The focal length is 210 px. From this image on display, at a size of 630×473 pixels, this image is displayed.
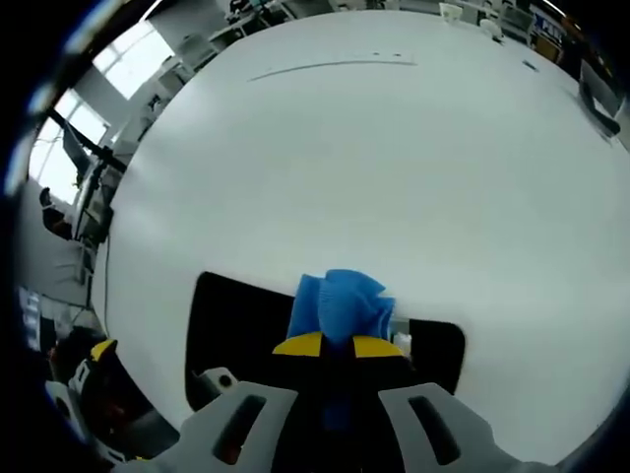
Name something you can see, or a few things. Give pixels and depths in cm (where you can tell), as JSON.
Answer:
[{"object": "mirror", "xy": [236, 326]}, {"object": "cloth", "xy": [339, 304], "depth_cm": 10.7}]

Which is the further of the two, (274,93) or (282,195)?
(274,93)

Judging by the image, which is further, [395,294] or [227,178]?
[227,178]

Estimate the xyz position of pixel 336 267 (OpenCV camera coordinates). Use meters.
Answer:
(0.005, 0.019, 0.149)

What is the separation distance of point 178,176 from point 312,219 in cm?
23.8

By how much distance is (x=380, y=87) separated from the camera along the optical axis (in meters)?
0.201

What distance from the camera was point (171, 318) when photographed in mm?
171

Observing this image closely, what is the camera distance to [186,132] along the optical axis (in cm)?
28.6

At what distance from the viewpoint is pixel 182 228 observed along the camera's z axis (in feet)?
0.665

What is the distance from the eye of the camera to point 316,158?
183mm

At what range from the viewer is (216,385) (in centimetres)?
13.3

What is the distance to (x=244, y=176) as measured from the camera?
199mm

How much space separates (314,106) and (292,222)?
0.151 metres

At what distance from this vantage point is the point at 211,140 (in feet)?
0.803

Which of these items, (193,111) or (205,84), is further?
(205,84)

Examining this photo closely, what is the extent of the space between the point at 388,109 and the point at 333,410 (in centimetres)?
26.2

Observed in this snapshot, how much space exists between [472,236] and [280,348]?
0.150m

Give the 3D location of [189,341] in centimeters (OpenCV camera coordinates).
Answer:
(-13.7, 9.9, 15.3)
